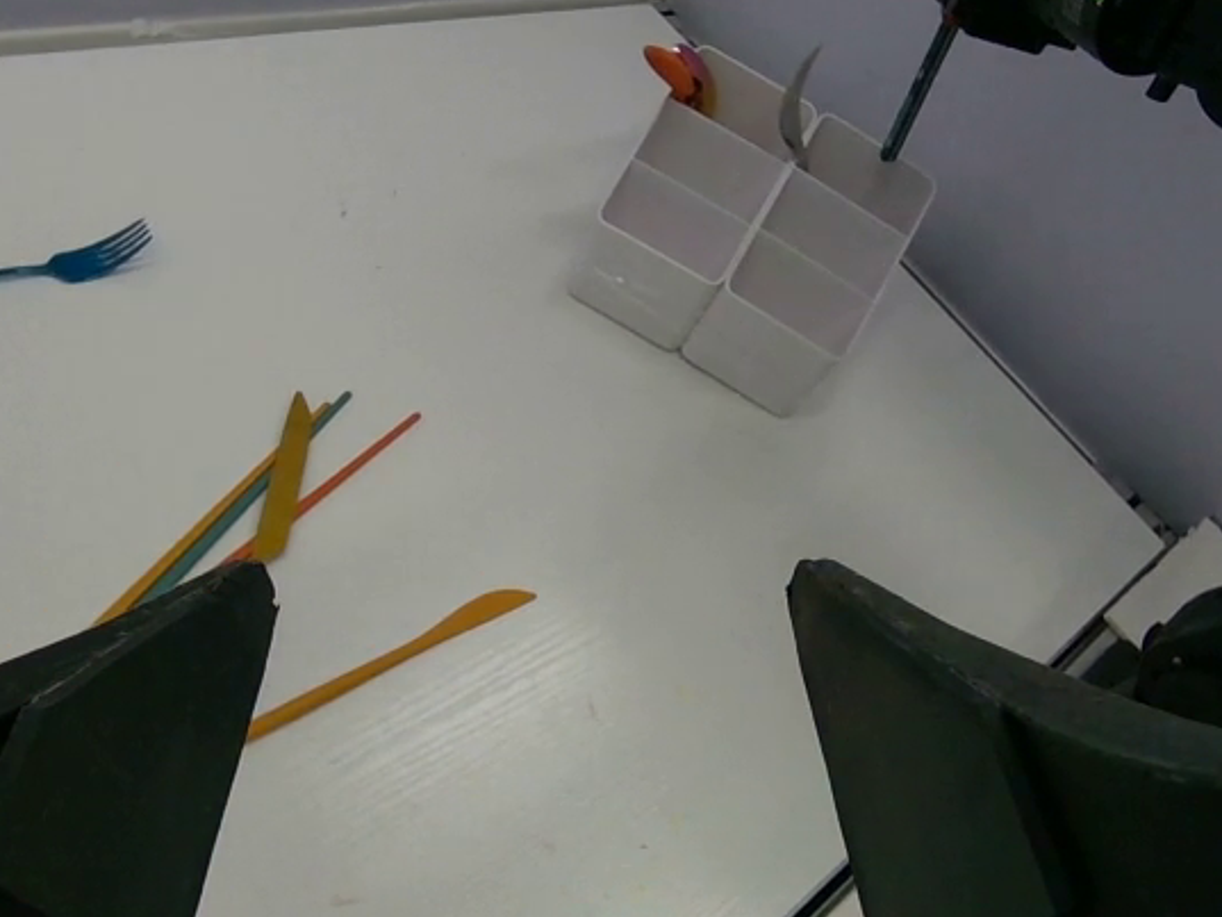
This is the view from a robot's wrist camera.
From this photo, how wide is the white divided container at x=802, y=290, in millimeters? A rough figure will do. Answer: About 92 millimeters.
The length of the white divided container at x=802, y=290 is what, in millimeters? A rough figure will do. Answer: close to 188 millimeters
Which would the camera see as farther away: the white divided container at x=802, y=290 or the fork at x=98, y=260? Answer: Probably the white divided container.
